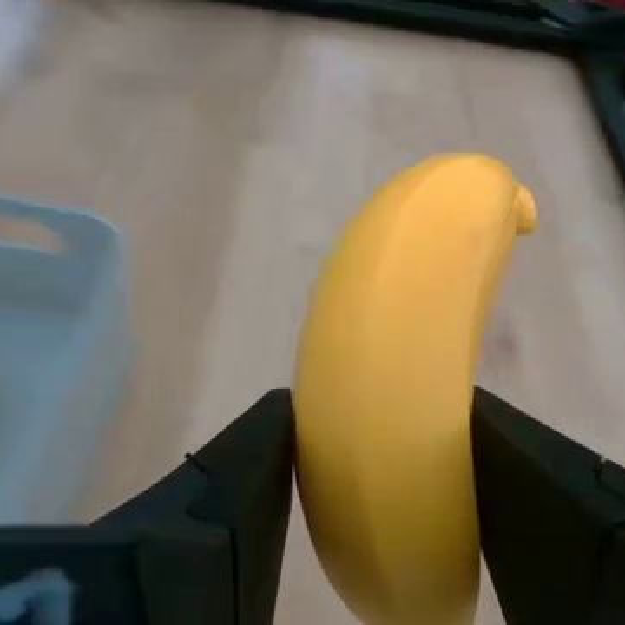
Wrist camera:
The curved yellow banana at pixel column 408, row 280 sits ninety-four millimetres from the camera.
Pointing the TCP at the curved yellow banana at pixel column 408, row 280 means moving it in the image up.
